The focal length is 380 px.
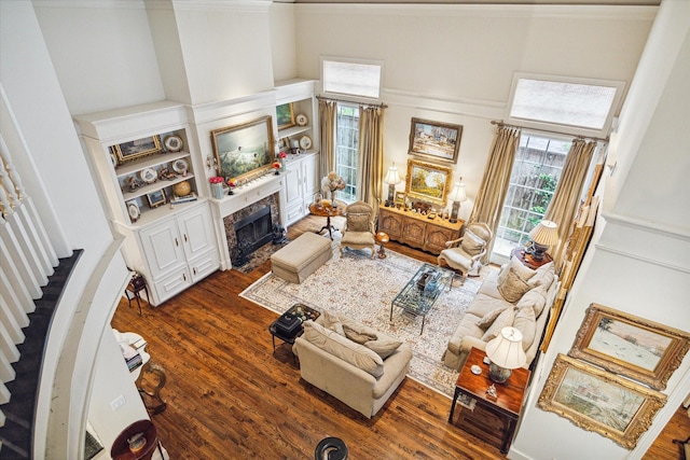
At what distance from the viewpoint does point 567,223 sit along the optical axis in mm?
6125

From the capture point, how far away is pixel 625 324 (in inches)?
113

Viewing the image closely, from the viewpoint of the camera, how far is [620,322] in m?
2.89

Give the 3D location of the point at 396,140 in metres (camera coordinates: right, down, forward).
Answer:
(1.02, -1.79, 7.57)

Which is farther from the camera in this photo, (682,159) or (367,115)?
(367,115)

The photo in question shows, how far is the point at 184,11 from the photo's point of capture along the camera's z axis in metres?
5.17

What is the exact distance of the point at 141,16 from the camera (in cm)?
526

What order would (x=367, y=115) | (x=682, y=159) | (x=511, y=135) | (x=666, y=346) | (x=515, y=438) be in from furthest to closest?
(x=367, y=115), (x=511, y=135), (x=515, y=438), (x=666, y=346), (x=682, y=159)

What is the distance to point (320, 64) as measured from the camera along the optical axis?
782 cm

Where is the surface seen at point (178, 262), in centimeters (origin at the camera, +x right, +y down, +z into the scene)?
(-276, 54, 629)

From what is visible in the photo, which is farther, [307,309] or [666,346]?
[307,309]

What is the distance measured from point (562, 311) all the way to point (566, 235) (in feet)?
10.0

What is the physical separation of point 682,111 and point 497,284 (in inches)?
161

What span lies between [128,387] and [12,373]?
2324 mm

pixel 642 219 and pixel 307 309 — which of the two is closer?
pixel 642 219

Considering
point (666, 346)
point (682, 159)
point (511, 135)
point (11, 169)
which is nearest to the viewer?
point (11, 169)

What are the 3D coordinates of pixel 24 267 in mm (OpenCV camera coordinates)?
(-1536, 181, 1814)

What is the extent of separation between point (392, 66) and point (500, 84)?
1974 mm

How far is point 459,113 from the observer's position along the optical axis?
21.8ft

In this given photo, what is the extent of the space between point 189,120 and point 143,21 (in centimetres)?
141

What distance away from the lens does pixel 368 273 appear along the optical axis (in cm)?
708

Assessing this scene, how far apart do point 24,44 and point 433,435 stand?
499 cm

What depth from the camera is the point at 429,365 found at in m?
5.25
